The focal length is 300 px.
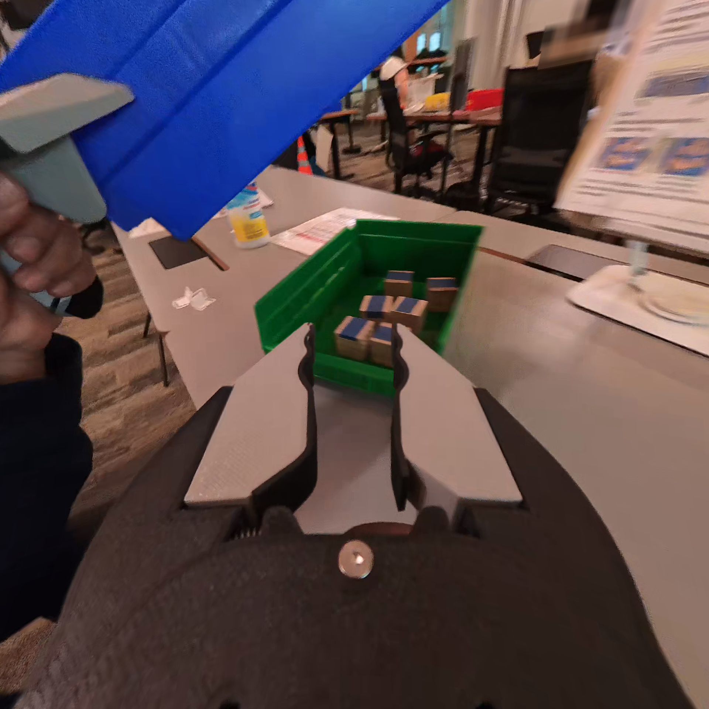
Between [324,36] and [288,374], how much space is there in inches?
8.18

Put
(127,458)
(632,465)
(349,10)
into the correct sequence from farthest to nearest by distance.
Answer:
(127,458) > (632,465) > (349,10)

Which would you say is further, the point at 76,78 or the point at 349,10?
the point at 349,10

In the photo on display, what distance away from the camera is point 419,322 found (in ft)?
1.33

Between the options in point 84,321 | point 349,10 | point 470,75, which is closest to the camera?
point 349,10

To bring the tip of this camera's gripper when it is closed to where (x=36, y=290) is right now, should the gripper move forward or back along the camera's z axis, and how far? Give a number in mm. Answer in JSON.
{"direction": "forward", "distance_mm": 35}

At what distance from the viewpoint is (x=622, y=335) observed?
38.8 cm

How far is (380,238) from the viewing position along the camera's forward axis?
513mm

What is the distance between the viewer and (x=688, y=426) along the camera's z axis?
0.944 ft

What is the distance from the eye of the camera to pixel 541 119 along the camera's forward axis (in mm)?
1654

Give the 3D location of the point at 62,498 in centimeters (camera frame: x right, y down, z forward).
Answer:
(-27.7, 13.6, 28.2)

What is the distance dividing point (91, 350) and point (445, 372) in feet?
7.68

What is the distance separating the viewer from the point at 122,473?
1.16m

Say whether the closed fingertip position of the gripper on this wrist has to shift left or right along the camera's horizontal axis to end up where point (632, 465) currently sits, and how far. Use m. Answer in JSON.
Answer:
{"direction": "right", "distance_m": 0.250}

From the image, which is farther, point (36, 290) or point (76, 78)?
point (36, 290)

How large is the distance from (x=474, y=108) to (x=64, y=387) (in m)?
3.20

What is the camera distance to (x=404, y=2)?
178 mm

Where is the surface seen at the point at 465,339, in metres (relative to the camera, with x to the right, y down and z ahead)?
(0.153, -0.020, 0.411)

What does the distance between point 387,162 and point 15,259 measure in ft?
11.08

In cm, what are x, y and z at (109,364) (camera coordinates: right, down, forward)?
(-137.9, 5.7, 167.2)

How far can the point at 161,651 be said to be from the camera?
1.58 inches

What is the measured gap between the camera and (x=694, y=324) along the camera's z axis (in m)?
0.38

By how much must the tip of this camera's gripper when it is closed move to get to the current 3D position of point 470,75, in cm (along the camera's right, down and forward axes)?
(66.7, -158.9, 155.9)

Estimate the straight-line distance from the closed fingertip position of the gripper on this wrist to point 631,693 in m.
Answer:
0.13

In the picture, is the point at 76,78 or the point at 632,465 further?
the point at 632,465

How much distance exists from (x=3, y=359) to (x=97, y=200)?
0.12 metres
